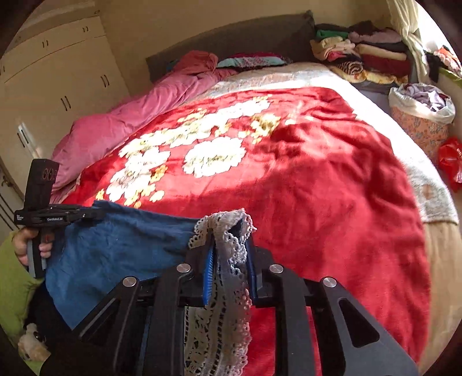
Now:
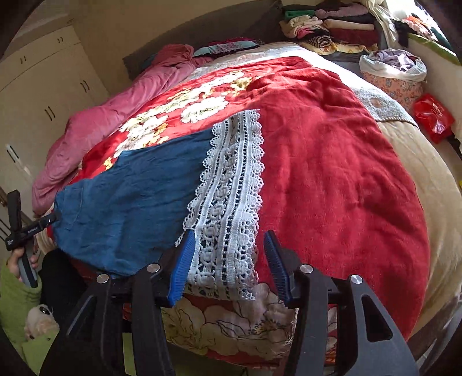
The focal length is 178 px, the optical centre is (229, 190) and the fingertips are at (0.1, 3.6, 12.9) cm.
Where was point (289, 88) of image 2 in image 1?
[331, 159]
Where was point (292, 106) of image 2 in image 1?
[332, 197]
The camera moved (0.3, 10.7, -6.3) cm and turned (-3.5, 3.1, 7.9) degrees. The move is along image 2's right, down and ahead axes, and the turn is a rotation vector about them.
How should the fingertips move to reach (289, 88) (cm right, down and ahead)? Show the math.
In image 1: (331, 159)
Lens distortion: too large to triangulate
Depth by eye ≈ 25.2 cm
Right of the camera ≈ 10.2 cm
Down from the camera ≈ -17.2 cm
Offset = (right, down, depth) - fingertips = (10.2, -17.2, 25.2) - (0.1, 3.6, 12.9) = (10.1, -20.8, 12.3) cm
If I closed now, would that point be between the fingertips? no
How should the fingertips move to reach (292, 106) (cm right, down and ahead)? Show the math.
In image 1: (332, 197)
Lens distortion: too large to triangulate
Depth by eye ≈ 23.2 cm
Right of the camera ≈ 9.5 cm
Down from the camera ≈ -12.5 cm
Offset = (right, down, depth) - fingertips = (9.5, -12.5, 23.2) - (0.1, 3.6, 12.9) = (9.4, -16.1, 10.3) cm
If I closed now, would that point be between the fingertips? no
